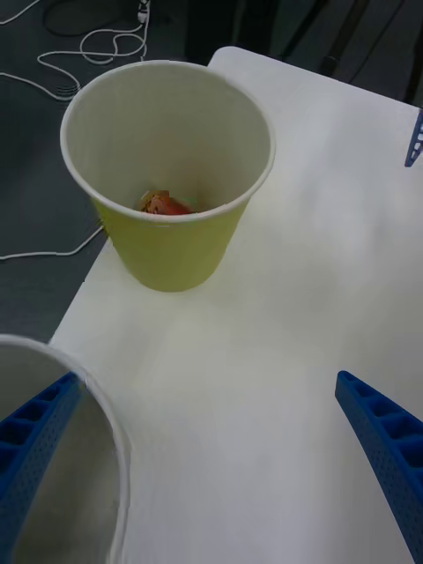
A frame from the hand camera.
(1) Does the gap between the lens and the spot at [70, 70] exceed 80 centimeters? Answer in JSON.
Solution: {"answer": true}
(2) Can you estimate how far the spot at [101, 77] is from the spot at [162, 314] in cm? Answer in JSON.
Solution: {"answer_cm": 30.1}
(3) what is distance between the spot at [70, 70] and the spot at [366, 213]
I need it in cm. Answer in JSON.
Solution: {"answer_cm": 183.3}
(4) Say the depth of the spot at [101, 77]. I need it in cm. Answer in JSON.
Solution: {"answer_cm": 36.1}
